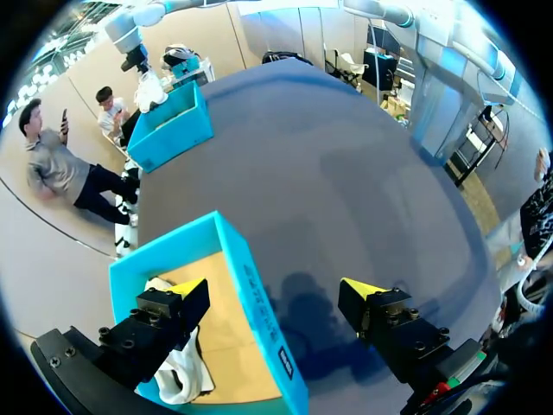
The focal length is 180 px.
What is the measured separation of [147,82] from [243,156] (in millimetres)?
462

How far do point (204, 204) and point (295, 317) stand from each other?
35.1 cm

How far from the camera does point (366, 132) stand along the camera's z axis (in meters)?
0.49

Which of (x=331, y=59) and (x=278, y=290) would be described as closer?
(x=278, y=290)

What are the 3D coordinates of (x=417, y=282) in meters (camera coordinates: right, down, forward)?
(0.312, 0.153, 0.286)

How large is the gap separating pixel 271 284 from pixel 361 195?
11.27 inches

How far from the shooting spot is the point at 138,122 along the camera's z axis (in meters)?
0.56

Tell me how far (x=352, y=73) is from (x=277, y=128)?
2117mm

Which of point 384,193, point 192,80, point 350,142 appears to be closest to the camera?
point 384,193

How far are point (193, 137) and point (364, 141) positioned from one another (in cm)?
55.7

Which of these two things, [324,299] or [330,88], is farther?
[330,88]

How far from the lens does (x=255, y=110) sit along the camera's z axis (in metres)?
0.63

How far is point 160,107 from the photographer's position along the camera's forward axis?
663mm

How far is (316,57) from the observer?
170.8 cm

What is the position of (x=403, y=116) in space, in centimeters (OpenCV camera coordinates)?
(142.2, -105.4, 143.5)

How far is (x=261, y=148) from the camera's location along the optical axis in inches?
20.42

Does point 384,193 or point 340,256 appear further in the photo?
point 384,193

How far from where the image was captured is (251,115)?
614mm

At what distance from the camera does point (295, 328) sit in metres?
0.30

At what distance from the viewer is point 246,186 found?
462 mm

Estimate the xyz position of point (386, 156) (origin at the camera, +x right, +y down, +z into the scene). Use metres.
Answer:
(0.322, -0.158, 0.440)

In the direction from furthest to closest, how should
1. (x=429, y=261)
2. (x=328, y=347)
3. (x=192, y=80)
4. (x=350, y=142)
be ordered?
(x=192, y=80) > (x=350, y=142) > (x=429, y=261) > (x=328, y=347)

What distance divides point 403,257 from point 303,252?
228 millimetres
